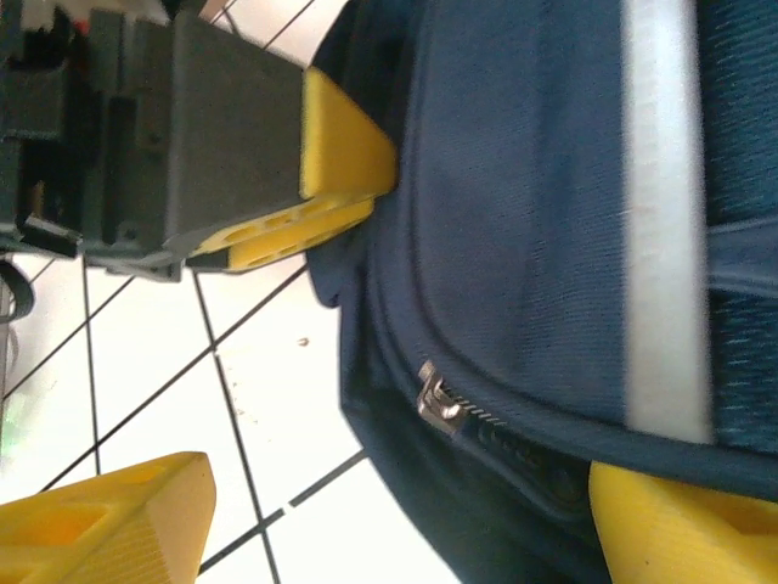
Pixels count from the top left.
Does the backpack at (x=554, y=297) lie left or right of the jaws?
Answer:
Right.
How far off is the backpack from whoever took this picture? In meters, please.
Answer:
0.09m.
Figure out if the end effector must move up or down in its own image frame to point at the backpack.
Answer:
Up.
